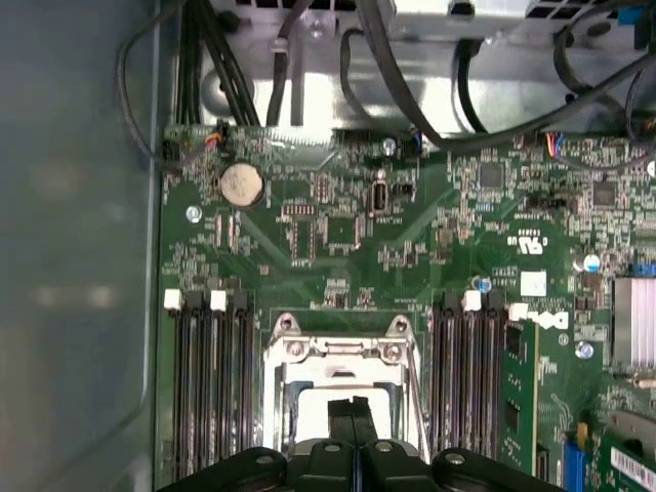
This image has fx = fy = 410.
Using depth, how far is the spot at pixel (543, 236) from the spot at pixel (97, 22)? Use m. approx. 0.213 metres
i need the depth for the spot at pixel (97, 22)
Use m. approx. 0.144 metres
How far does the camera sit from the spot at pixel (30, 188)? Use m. approx. 0.112 metres
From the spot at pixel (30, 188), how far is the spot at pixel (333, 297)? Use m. approx. 0.129 metres
